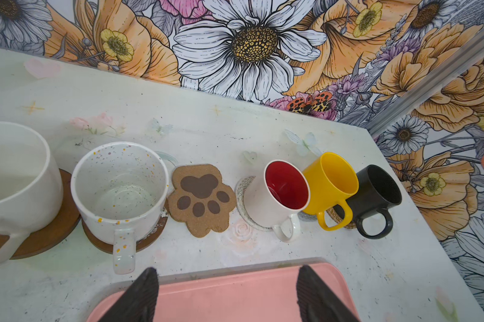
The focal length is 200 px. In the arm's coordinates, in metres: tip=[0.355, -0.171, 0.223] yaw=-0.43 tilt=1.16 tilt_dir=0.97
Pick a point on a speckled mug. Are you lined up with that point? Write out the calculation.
Speckled mug: at (119, 190)
Spot straight below the gripper: (166, 314)
Error right in the picture ≈ -0.090 m
Error up in the picture ≈ 0.132 m
Picture right, in the arm's axes = (cos(yaw), sin(yaw)) = (cos(-0.43), sin(-0.43)) = (0.909, -0.417)
Picture up, in the arm's axes = (-sin(yaw), cos(yaw)) = (0.417, 0.909)
Move = error right × picture right + error up × picture up = -0.090 × (0.909, -0.417) + 0.132 × (0.417, 0.909) = (-0.027, 0.158) m
Goal = tip + move = (0.355, -0.171) + (-0.027, 0.158) = (0.328, -0.013) m
Distance to move = √((-0.027)² + 0.158²) = 0.160 m
Lined up (within 0.02 m)? 0.160 ≥ 0.02, so no
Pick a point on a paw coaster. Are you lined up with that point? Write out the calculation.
Paw coaster: at (201, 200)
Spot straight below the gripper: (166, 314)
Error right in the picture ≈ 0.030 m
Error up in the picture ≈ 0.148 m
Picture right, in the arm's axes = (cos(yaw), sin(yaw)) = (cos(-0.43), sin(-0.43)) = (0.909, -0.417)
Picture up, in the arm's axes = (-sin(yaw), cos(yaw)) = (0.417, 0.909)
Move = error right × picture right + error up × picture up = 0.030 × (0.909, -0.417) + 0.148 × (0.417, 0.909) = (0.089, 0.122) m
Goal = tip + move = (0.355, -0.171) + (0.089, 0.122) = (0.444, -0.049) m
Distance to move = √(0.089² + 0.122²) = 0.151 m
Lined up (within 0.02 m)? 0.151 ≥ 0.02, so no
